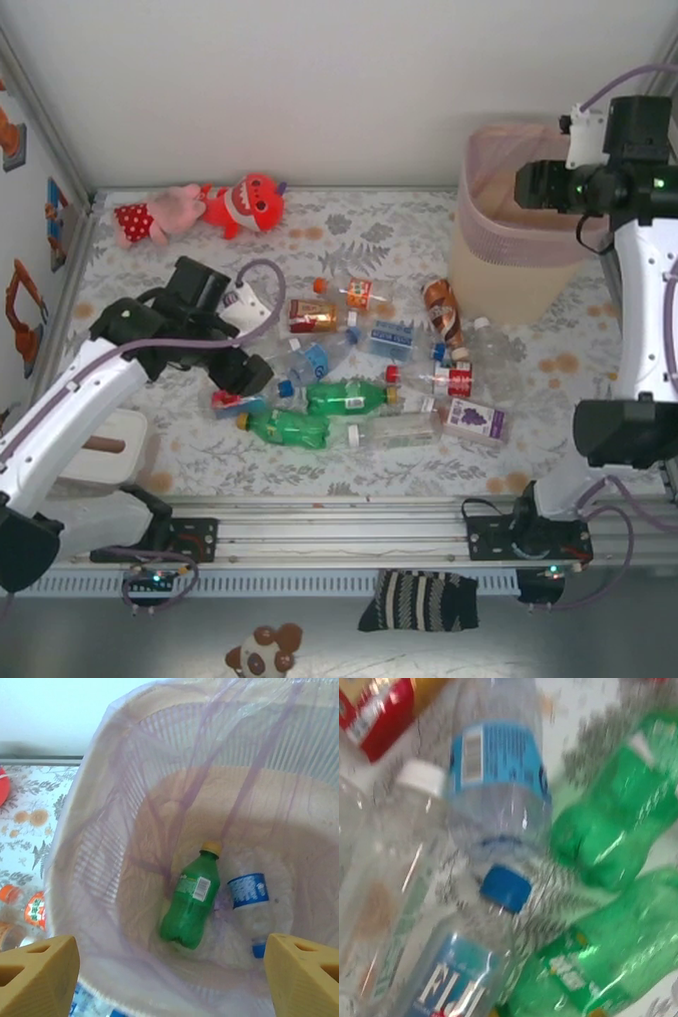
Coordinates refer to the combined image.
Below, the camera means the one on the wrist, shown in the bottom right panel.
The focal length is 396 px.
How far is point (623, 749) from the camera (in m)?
0.240
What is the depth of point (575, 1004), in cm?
23.0
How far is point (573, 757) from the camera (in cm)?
28.8
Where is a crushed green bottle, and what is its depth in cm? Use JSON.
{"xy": [617, 956], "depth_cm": 22.9}
